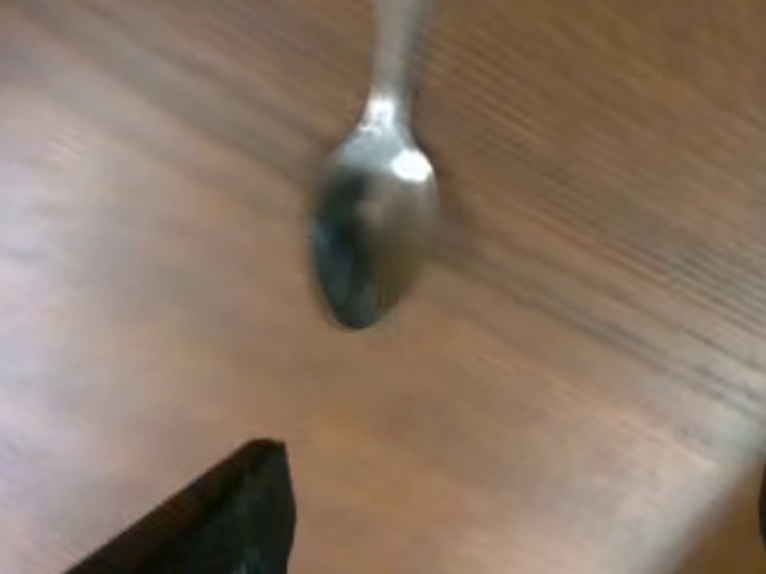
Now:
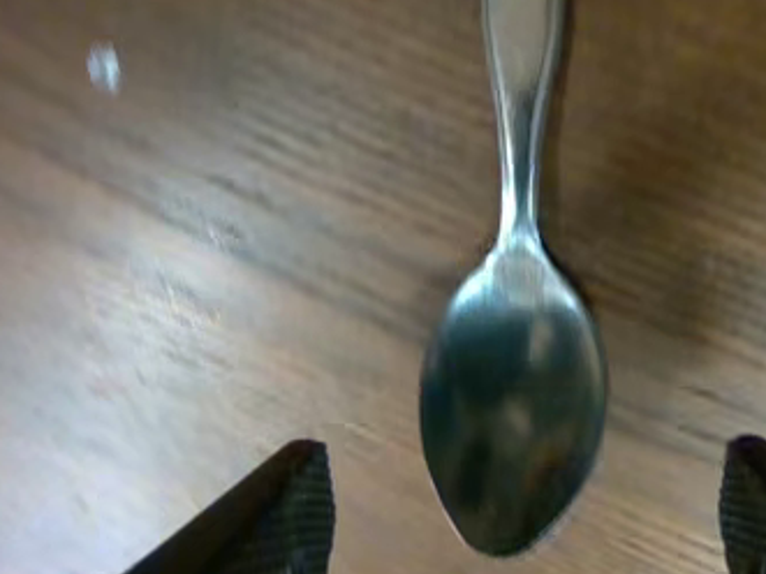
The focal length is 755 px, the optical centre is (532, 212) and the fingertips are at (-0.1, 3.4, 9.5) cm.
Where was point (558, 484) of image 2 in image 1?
[393, 287]
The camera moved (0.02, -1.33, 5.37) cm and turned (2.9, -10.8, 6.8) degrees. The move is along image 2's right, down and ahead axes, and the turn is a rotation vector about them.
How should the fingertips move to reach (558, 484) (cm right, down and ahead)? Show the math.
Match in image 1: (393, 287)
Lens distortion: small
Without the rotation = (393, 287) rotated by (-2.9, 10.8, -6.8) degrees = (548, 332)
Disparity in y = 332 - 484 = -152 px
Pixels from centre = 332 - 212 = 120 px
Depth = (focal length × move down - pixels from centre × move ahead) / disparity = (755 × (-1.33) - 120 × 5.37) / (-152) = (-1004.15 - 644.4) / (-152) = -1648.55 / (-152) = 10.8 cm
Right of the camera = (x - centre x) × depth / focal length = (558 - 532) × 10.8 / 755 = 0.4 cm
Down from the camera = (y - centre y) × depth / focal length = (484 - 212) × 10.8 / 755 = 3.9 cm
Offset = (right, down, depth) - fingertips = (0.4, 3.9, 10.8) - (-0.1, 3.4, 9.5) = (0.5, 0.5, 1.3) cm
Between the fingers? maybe
